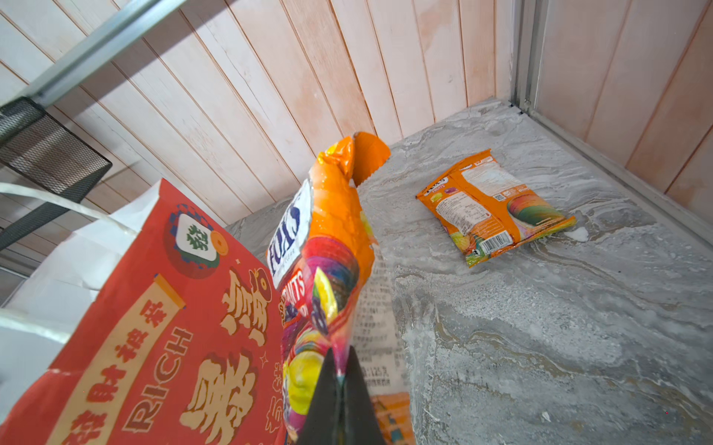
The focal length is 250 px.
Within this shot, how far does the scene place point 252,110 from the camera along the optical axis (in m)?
0.473

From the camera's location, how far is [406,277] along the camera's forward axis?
1.181 feet

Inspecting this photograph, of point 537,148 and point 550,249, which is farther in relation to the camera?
point 537,148

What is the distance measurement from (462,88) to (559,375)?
17.88 inches

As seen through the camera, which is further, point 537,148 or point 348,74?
point 348,74

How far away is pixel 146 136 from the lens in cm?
48.2

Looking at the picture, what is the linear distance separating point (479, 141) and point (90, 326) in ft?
1.750

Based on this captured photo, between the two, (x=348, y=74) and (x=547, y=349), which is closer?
(x=547, y=349)

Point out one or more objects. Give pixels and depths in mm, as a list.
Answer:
- grey marbled tabletop (541, 327): 264 mm

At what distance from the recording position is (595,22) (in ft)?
1.080

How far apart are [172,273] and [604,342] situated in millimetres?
392

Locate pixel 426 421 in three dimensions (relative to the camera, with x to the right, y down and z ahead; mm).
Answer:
(92, 199, 260)

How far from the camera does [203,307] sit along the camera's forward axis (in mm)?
208

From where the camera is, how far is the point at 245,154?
52.9 centimetres

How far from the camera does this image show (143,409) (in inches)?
6.20

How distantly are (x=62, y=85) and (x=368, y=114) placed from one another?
49.0cm

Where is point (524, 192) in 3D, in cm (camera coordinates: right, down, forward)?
(25.3, -3.3, 33.7)

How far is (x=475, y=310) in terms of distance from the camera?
29.9 cm
